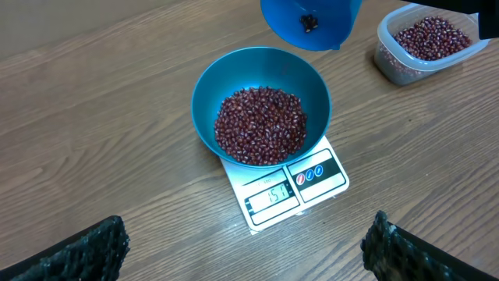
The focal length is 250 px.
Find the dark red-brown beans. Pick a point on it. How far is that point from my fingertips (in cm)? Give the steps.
Where the fingertips would meet: pixel (247, 231), depth ~ 9.5 cm
Dark red-brown beans: pixel (261, 124), depth ~ 33.8 cm
Ahead = object depth - fingertip depth = 33.8 - 9.5 = 24.3 cm
Right of the fingertips ~ 1.6 cm
Down from the fingertips ~ -5.6 cm
Total distance = sqrt(ahead**2 + right**2 + down**2) = sqrt(24.3**2 + 1.6**2 + (-5.6)**2) = 25.0 cm
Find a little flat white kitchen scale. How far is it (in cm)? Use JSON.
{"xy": [321, 179], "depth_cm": 35.0}
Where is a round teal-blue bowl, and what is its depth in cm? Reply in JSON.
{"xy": [204, 101], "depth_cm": 33.3}
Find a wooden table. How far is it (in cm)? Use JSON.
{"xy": [93, 117], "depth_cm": 41.6}
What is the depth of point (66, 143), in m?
0.398
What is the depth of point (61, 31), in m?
0.475
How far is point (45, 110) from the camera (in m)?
0.423
